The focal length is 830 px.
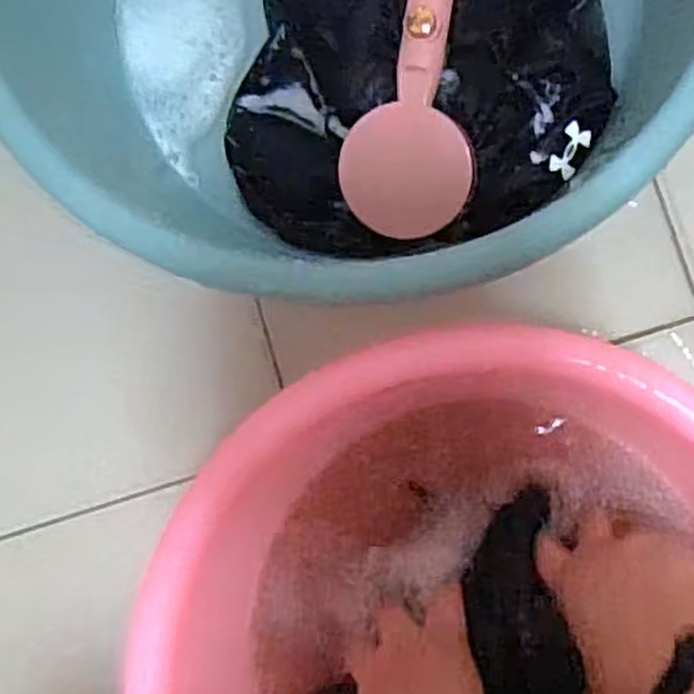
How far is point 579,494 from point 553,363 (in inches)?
4.26

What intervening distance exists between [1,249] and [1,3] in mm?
243

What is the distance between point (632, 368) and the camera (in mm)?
453

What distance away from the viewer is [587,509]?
52.5 centimetres

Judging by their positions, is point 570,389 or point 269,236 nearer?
point 570,389

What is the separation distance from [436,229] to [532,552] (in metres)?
0.215

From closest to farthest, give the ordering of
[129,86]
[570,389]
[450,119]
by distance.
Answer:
[570,389]
[450,119]
[129,86]

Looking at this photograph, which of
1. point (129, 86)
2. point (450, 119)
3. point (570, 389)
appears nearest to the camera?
point (570, 389)

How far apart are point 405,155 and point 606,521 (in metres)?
0.268

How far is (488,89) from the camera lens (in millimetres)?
550

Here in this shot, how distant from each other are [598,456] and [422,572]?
133 millimetres

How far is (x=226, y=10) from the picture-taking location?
1.969 ft

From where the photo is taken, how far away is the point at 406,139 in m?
0.534

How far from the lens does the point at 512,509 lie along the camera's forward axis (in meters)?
0.526

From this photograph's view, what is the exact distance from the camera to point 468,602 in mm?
507

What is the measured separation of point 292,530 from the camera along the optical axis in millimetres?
559

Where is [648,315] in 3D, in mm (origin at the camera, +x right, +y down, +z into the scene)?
(213, -22, 571)

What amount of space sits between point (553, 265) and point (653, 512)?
183mm

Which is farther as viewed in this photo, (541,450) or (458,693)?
(541,450)

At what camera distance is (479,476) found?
535 mm

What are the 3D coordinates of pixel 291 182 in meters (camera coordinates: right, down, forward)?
(-0.037, -0.114, 0.579)

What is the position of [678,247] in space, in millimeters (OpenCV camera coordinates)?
(234, -70, 563)
